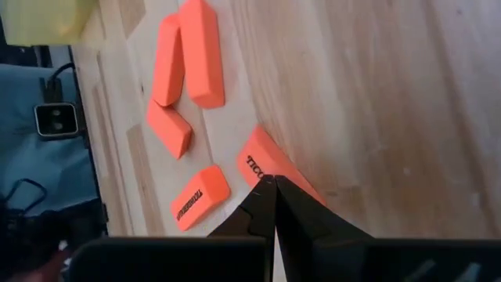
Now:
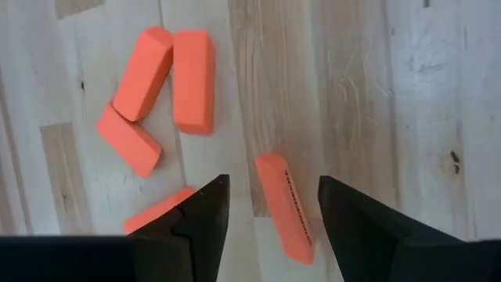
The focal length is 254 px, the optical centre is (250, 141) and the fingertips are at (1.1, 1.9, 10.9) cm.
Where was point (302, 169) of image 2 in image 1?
[314, 119]
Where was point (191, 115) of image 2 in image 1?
[199, 85]
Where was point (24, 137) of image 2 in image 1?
[120, 142]
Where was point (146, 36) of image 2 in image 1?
[163, 24]
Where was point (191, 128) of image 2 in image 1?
[204, 100]
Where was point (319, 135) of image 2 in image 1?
[325, 69]
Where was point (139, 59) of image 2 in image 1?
[161, 47]
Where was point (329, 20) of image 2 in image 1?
out of view
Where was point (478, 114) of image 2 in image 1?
out of view
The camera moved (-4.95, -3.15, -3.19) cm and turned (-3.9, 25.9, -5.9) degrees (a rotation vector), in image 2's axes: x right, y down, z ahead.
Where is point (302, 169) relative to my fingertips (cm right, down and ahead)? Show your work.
Same point in image 1: (314, 119)
Lens distortion: small
Without the rotation = (314, 119) rotated by (3.9, -25.9, 5.9) degrees = (200, 102)
Parallax in x = 200 - 302 = -102 px
Pixels from centre = 200 - 250 = -50 px
Depth = (focal length * move right - pixels from centre * move ahead) / parallax = (254 * (-4.95) - (-50) * (-3.19)) / (-102) = (-1257.3 - 159.5) / (-102) = -1416.8 / (-102) = 13.9 cm
Right of the camera = (x - centre x) * depth / focal length = (302 - 250) * 13.9 / 254 = 2.8 cm
Down from the camera = (y - centre y) * depth / focal length = (169 - 141) * 13.9 / 254 = 1.5 cm
Offset = (right, down, depth) - fingertips = (2.8, 1.5, 13.9) - (1.1, 1.9, 10.9) = (1.7, -0.4, 3.0) cm
Between the fingers? no
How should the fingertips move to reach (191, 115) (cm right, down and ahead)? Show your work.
Same point in image 1: (199, 85)
Lens distortion: small
Without the rotation = (199, 85) rotated by (3.9, -25.9, 5.9) degrees = (64, 38)
Parallax in x = 64 - 191 = -127 px
Pixels from centre = 64 - 250 = -186 px
Depth = (focal length * move right - pixels from centre * move ahead) / parallax = (254 * (-4.95) - (-186) * (-3.19)) / (-127) = (-1257.3 - 593.34) / (-127) = -1850.64 / (-127) = 14.6 cm
Right of the camera = (x - centre x) * depth / focal length = (191 - 250) * 14.6 / 254 = -3.4 cm
Down from the camera = (y - centre y) * depth / focal length = (115 - 141) * 14.6 / 254 = -1.5 cm
Offset = (right, down, depth) - fingertips = (-3.4, -1.5, 14.6) - (1.1, 1.9, 10.9) = (-4.5, -3.4, 3.7) cm
Between the fingers? no
